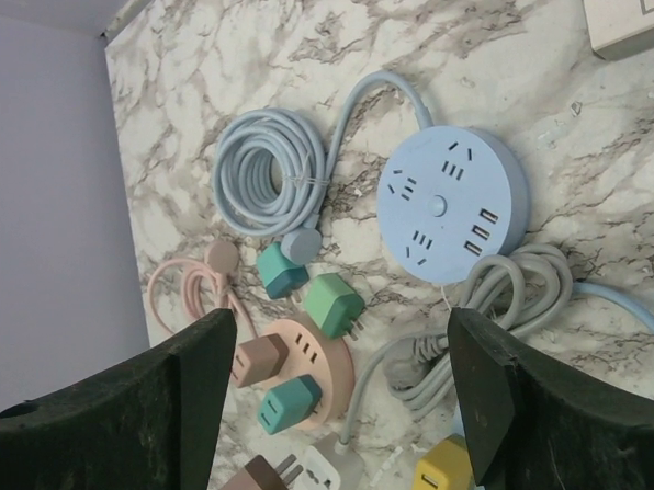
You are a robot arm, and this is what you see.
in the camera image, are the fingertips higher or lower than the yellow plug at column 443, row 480 The fingertips are higher in the camera image.
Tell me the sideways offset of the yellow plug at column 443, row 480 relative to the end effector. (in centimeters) Approximately 5.6 cm right.
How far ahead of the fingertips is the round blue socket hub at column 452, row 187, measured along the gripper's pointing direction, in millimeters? 158 mm in the pointing direction.
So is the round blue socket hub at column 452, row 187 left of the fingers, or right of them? Right, that's it.
